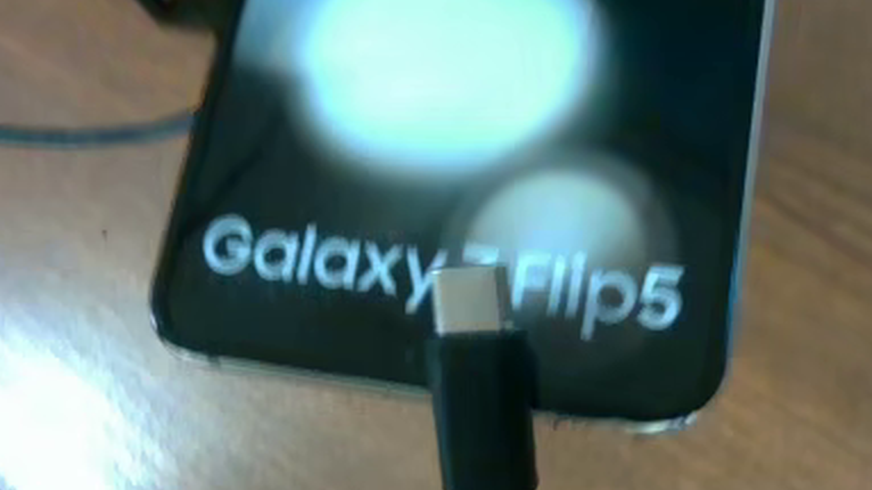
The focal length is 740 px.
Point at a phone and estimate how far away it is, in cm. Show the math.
Location: (486, 94)
Edges: (201, 115), (748, 188)
Size in pixels = √((748 - 201)² + (188 - 115)²) = 552 px
Physical size ≈ 7.1 cm
Depth = focal length · physical size / size in pixels = 740 · 7.1 / 552 = 9.5 cm
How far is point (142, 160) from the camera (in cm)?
38.3
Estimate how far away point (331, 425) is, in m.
0.334
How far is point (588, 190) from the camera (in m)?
0.089
